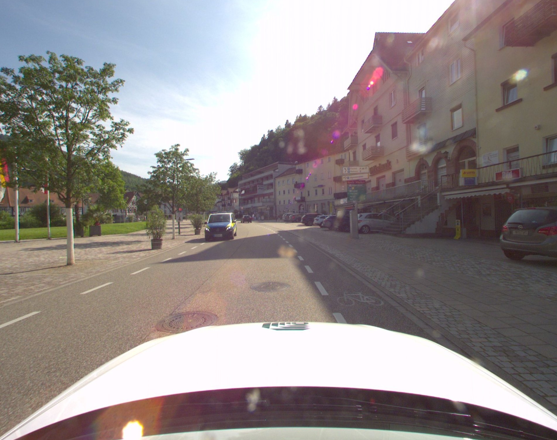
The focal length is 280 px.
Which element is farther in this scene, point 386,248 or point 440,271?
point 386,248

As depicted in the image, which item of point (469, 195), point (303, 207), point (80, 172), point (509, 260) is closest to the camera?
point (509, 260)

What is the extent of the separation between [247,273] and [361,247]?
22.3 ft

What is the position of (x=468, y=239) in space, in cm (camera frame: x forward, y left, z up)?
(1615, -1094, -110)

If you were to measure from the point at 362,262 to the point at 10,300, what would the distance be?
8.81 metres

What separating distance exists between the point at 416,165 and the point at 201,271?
74.5 ft

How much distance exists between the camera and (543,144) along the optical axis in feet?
44.4

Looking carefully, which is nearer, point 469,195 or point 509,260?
point 509,260

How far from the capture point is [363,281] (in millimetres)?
6534

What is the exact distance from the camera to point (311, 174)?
236 ft

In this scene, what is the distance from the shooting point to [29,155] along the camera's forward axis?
30.8 ft

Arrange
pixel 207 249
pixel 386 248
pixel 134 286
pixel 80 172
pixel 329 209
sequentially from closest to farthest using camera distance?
pixel 134 286
pixel 80 172
pixel 386 248
pixel 207 249
pixel 329 209

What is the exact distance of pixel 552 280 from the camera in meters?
5.87

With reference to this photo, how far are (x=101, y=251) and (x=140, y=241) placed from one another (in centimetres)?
563

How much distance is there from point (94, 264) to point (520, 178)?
17.5 meters

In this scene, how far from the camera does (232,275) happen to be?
7300mm

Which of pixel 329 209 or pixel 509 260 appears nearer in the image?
pixel 509 260

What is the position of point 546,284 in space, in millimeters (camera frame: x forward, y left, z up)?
(5650, -5374, -1268)

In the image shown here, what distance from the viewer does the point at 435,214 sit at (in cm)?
1736

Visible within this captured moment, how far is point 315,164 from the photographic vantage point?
240 feet

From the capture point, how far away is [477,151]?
57.5 feet

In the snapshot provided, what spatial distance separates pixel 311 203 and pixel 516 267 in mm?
65235

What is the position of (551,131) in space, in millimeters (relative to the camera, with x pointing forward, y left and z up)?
(13116, -12851, 4130)
